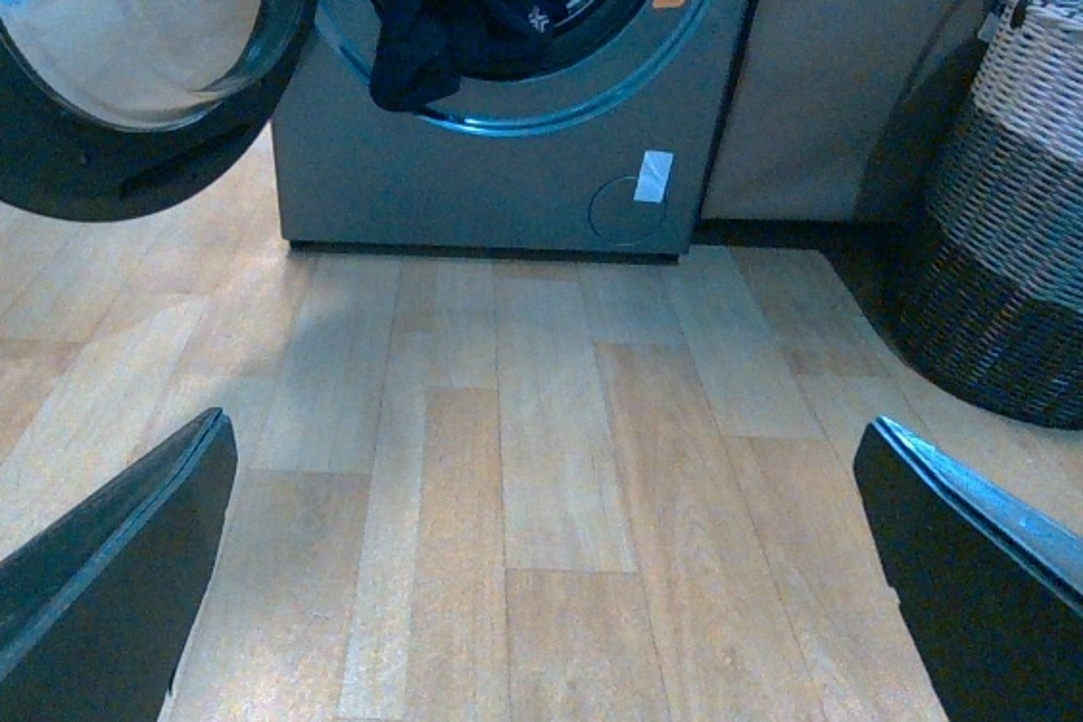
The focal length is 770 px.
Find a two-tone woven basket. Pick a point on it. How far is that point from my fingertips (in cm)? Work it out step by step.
Where the fingertips would meet: pixel (545, 434), depth ≈ 10.2 cm
Two-tone woven basket: pixel (987, 323), depth ≈ 91.3 cm
Ahead = object depth - fingertip depth = 91.3 - 10.2 = 81.1 cm
Right of the fingertips ≈ 61.5 cm
Down from the fingertips ≈ 1.6 cm
Total distance = √(ahead² + right² + down²) = √(81.1² + 61.5² + 1.6²) = 101.8 cm
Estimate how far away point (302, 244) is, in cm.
119.6
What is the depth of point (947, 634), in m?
0.085
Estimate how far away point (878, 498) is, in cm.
9.7
